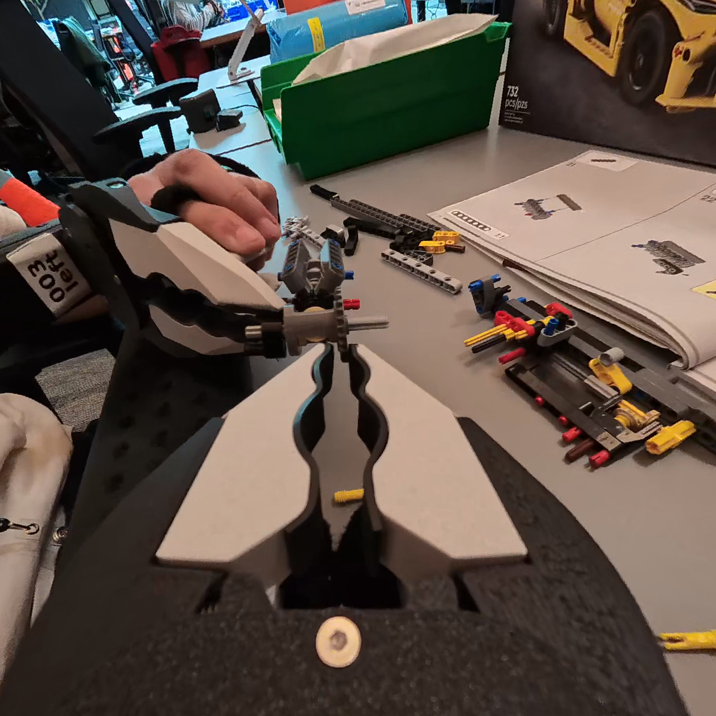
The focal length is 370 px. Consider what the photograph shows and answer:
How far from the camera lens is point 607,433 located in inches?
7.19

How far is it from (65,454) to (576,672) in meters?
0.334

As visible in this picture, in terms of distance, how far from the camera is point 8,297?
187 millimetres

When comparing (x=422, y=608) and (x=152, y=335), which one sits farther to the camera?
(x=152, y=335)

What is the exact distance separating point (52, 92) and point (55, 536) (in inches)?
53.91

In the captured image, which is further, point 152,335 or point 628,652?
point 152,335

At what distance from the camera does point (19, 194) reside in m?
1.932

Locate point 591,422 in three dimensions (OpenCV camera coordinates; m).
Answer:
(0.116, 0.033, 0.188)

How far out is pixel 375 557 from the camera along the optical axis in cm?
16.2

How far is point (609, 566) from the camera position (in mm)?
61

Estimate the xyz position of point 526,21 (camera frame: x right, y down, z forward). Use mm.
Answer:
(185, -370, 451)

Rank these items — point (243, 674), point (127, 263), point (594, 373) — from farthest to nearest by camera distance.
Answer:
1. point (594, 373)
2. point (127, 263)
3. point (243, 674)

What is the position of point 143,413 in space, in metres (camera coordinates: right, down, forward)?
(-0.132, 0.034, 0.221)

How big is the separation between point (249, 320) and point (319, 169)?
415mm

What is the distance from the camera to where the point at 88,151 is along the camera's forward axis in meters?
1.076

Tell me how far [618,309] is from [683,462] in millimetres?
98

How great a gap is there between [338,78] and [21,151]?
3.346 meters

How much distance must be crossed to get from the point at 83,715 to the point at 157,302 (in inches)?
7.11

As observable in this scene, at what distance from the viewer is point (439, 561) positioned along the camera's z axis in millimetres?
62

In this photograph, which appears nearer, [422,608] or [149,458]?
[422,608]

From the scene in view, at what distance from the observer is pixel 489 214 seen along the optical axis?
1.201ft

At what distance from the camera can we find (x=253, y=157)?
2.066 ft

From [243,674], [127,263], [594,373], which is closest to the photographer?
[243,674]
